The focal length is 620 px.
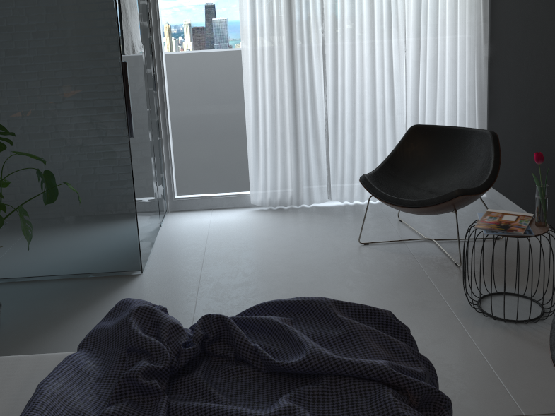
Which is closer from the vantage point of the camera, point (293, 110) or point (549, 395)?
point (549, 395)

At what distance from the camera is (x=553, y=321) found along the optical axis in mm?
2281

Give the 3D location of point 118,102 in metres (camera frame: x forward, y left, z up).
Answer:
(3.49, 0.91, 0.60)

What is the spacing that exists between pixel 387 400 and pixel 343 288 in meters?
1.96

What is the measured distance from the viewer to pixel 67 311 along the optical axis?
3379 mm

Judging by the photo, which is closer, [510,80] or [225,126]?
[510,80]

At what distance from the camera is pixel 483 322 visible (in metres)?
3.07

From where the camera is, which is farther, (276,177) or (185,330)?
(276,177)

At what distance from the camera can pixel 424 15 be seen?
4521 mm

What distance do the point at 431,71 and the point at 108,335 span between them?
3505 mm

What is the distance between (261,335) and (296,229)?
2575mm

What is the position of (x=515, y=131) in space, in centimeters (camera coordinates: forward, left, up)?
(429, -163, 52)

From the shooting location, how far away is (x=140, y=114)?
394 cm

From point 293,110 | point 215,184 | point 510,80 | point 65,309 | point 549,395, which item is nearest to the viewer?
point 549,395

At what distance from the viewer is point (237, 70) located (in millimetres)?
4694

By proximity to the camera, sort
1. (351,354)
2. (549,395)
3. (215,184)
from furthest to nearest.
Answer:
1. (215,184)
2. (549,395)
3. (351,354)

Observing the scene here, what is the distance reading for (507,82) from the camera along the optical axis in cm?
435

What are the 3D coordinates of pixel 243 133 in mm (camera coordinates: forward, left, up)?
(4849, 266, 580)

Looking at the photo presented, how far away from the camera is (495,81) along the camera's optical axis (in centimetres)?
454

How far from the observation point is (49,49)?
3.38 metres

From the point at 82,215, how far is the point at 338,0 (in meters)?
2.39

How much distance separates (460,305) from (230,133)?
231 centimetres

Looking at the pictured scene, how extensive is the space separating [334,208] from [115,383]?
10.9ft
